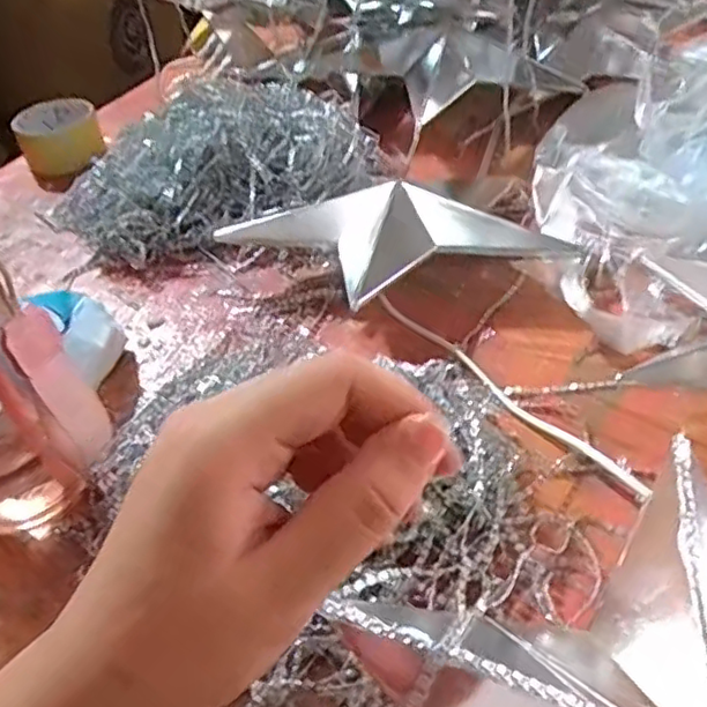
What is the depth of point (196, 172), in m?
0.613
